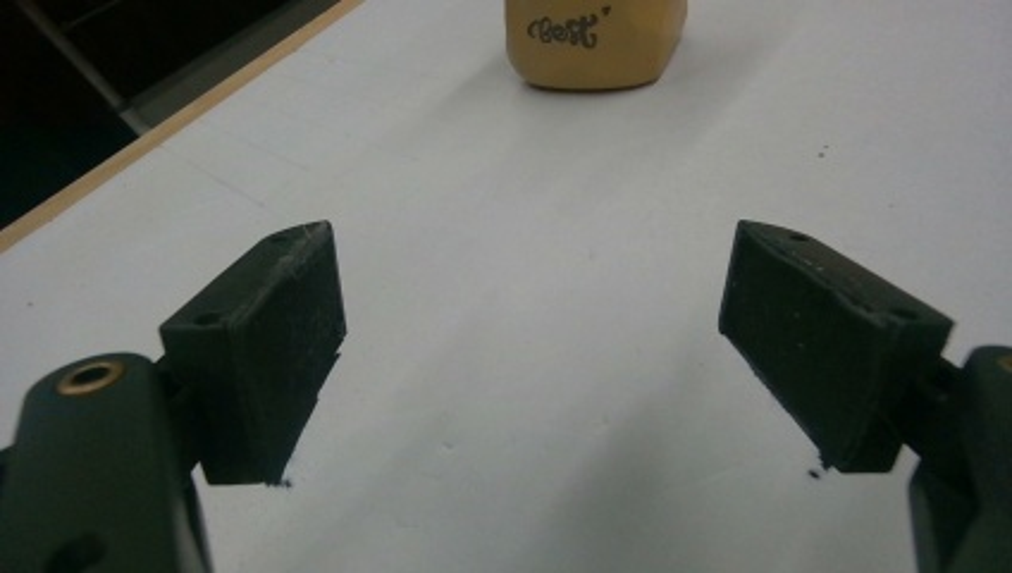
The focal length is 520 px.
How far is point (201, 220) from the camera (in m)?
0.271
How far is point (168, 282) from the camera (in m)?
0.241
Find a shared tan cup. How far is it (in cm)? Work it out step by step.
Pixel: (585, 44)
Edge pixels: (507, 45), (676, 45)
Size in pixels = 676 - 507 = 169 px
True size: about 7.7 cm
Depth = focal length * true size / size in pixels = 520 * 7.7 / 169 = 23.7 cm
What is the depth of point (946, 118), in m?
0.175
